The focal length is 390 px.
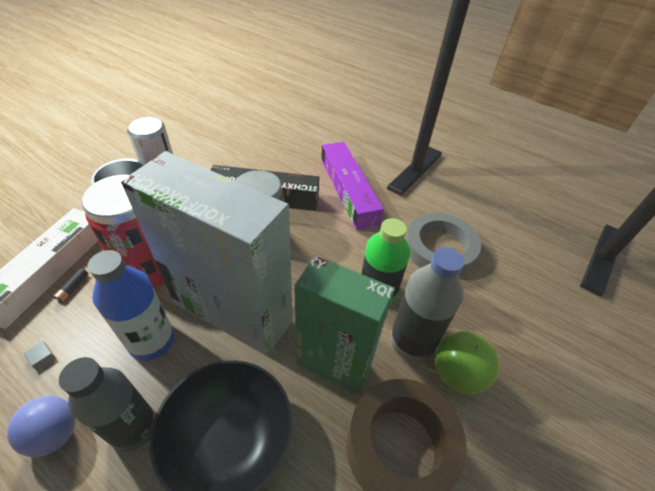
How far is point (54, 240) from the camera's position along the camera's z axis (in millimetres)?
550

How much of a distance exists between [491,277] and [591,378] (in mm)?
175

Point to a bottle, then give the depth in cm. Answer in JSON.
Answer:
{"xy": [428, 306], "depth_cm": 40.9}

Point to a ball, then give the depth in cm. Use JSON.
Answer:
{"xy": [41, 426], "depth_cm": 37.8}

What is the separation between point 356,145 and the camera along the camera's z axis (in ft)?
2.64

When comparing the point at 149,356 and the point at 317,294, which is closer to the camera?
the point at 317,294

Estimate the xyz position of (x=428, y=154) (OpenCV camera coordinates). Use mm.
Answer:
(199, -180, 774)

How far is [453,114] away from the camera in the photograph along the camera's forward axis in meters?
0.90

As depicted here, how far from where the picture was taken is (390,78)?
1.00 meters

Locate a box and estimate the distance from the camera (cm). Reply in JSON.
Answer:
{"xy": [351, 186], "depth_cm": 66.0}

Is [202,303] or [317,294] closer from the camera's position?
[317,294]

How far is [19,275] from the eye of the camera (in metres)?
0.51

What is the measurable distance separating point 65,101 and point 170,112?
0.23m

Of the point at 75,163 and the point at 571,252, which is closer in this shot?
the point at 571,252

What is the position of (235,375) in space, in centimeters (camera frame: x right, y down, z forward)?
(-10.4, 14.7, 44.6)

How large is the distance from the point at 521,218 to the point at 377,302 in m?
0.45

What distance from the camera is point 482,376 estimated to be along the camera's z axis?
43.0 cm

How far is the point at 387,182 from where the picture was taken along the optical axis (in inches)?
28.74

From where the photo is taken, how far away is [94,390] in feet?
1.08

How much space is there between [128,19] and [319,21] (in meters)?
0.57
